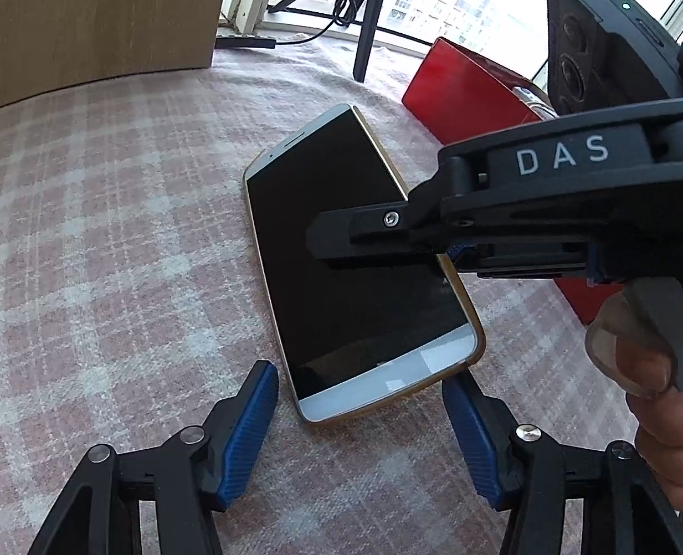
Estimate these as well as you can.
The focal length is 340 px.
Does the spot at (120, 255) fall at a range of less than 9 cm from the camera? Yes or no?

No.

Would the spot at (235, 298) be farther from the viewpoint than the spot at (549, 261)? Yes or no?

Yes.

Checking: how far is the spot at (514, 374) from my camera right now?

I'd estimate 17.7 cm.

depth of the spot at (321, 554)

Maybe 9.5 cm.

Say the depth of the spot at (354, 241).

Approximately 11.7 cm.

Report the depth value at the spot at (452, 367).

Approximately 10.1 cm.

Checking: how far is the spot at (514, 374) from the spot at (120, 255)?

About 22.0 cm, straight-line.

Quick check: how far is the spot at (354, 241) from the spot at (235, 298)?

approx 6.2 cm

